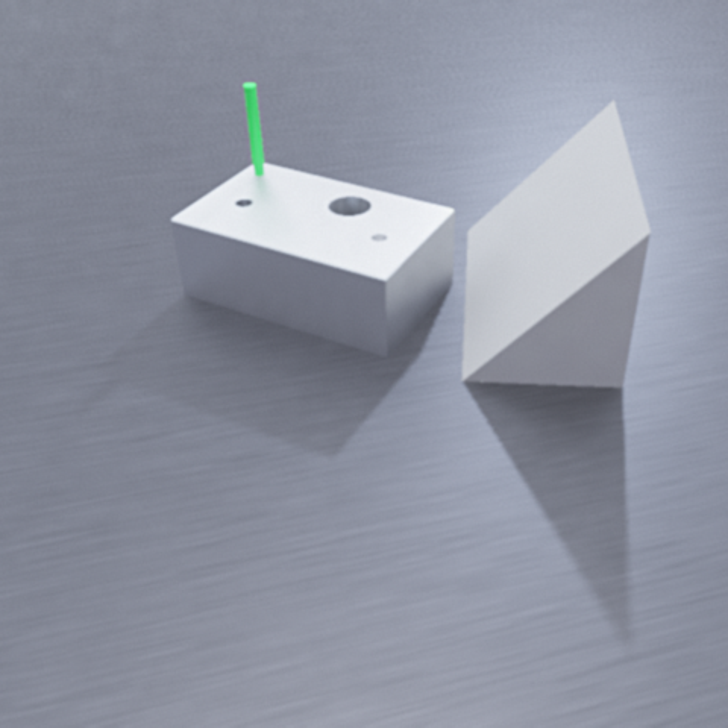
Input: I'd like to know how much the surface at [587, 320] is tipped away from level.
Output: 90 degrees.
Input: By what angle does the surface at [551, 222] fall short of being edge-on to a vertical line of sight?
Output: 42 degrees.
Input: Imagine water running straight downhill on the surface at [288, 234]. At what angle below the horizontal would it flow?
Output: 0 degrees.
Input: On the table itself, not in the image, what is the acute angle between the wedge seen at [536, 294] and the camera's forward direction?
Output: 8 degrees.
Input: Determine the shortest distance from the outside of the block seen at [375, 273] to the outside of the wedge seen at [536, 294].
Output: 0.5 centimeters.
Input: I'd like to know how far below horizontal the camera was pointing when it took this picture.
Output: 38 degrees.
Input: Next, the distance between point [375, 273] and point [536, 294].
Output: 5.5 centimeters.
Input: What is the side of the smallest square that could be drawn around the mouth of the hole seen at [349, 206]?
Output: 1.7 centimeters.
